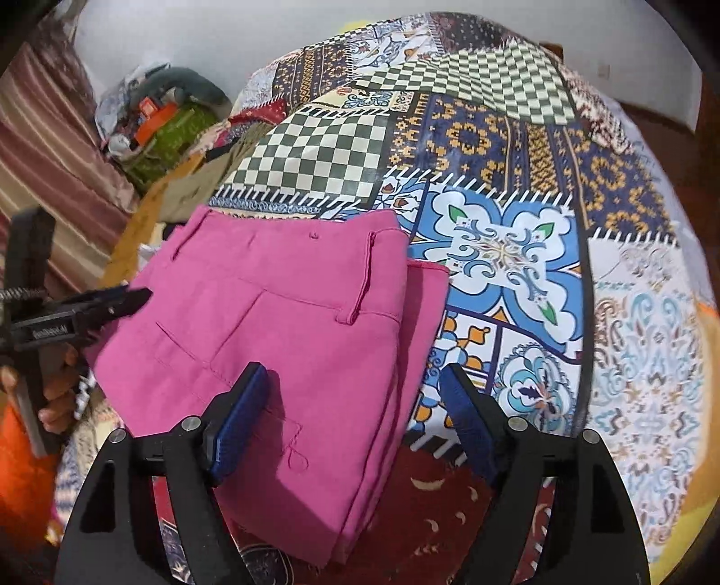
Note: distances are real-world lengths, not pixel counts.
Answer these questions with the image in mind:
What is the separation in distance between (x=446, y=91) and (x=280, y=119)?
40.6 centimetres

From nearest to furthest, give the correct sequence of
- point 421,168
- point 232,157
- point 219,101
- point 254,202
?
point 421,168
point 254,202
point 232,157
point 219,101

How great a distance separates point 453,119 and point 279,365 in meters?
0.257

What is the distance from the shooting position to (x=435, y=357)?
123 millimetres

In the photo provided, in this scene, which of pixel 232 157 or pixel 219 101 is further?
pixel 219 101

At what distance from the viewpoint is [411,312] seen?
129mm

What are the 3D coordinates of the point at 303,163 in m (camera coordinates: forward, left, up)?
(0.240, 0.046, 0.128)

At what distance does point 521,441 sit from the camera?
0.198 ft

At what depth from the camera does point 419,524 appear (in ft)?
0.254

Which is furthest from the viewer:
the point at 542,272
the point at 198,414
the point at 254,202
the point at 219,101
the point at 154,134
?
the point at 219,101

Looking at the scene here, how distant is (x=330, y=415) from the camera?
9.9 centimetres

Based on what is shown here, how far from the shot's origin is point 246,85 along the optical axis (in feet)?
1.821

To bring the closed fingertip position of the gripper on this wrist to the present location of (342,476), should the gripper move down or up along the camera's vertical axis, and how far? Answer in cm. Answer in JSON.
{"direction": "down", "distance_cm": 2.7}

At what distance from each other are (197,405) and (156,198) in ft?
2.774

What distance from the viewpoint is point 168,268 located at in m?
0.178

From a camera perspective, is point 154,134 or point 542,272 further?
point 154,134

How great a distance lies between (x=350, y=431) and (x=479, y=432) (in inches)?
1.82

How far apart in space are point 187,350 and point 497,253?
202 mm

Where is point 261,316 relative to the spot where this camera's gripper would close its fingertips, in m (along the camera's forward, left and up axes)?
(0.002, 0.045, 0.028)

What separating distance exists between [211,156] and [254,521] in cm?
62.4

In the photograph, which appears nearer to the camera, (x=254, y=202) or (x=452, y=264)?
(x=452, y=264)

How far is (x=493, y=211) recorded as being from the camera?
20.1 centimetres

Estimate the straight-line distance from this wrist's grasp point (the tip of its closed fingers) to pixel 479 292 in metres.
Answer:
0.084

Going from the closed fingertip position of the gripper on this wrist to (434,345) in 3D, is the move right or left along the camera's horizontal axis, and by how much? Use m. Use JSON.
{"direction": "right", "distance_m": 0.038}

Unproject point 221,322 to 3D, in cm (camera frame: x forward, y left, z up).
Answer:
(13.3, 6.7, -1.2)

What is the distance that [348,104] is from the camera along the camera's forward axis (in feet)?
0.822

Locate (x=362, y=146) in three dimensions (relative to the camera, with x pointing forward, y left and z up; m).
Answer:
(0.232, -0.010, 0.141)
